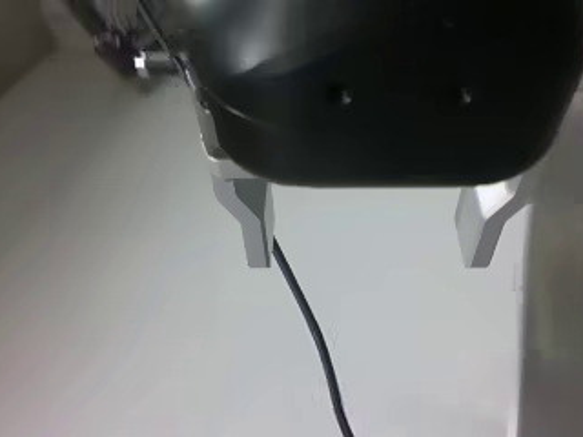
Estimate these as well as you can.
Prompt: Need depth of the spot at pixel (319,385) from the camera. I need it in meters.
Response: It's roughly 0.327 m from the lens.

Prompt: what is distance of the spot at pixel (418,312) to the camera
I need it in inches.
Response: Around 13.5 in.

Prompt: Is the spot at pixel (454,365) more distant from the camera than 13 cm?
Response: yes

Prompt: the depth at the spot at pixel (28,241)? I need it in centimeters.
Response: Approximately 50.0 cm.

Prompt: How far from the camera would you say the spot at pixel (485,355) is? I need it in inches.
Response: Looks like 12.2 in.

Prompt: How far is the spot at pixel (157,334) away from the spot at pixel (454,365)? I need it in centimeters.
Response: My estimate is 19.9 cm.

